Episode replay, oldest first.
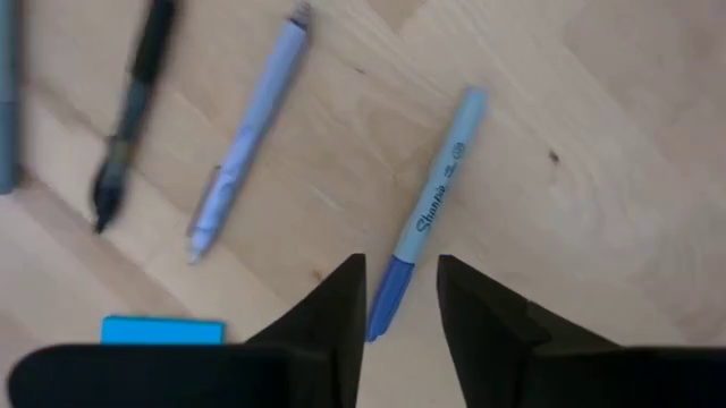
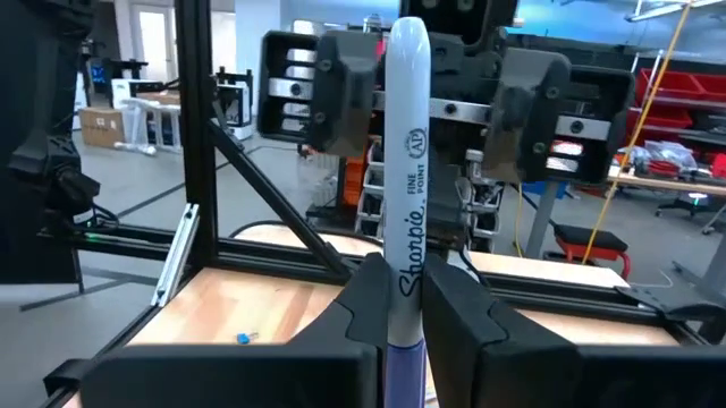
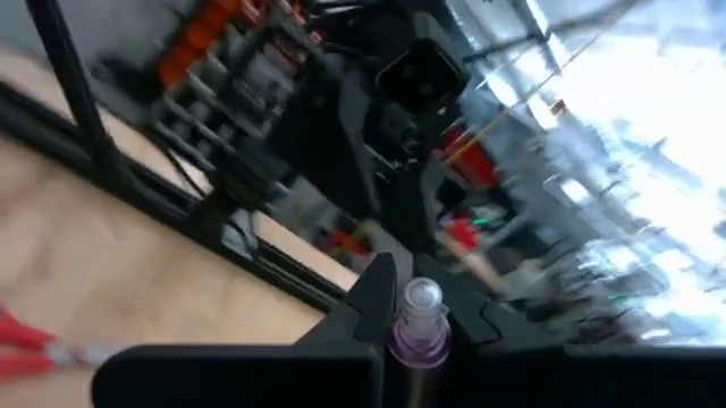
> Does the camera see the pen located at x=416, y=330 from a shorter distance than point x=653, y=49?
yes
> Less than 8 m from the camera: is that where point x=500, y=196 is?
yes
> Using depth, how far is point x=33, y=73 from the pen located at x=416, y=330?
approximately 0.657 m
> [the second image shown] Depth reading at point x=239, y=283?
approximately 0.549 m
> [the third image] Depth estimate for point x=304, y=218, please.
approximately 2.759 m
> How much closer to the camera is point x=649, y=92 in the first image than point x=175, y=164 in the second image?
3.742 m
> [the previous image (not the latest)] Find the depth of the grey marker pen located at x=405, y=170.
approximately 0.092 m
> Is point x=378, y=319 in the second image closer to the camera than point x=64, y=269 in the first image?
yes
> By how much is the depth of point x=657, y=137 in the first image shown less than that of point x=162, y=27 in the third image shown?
1.971 m
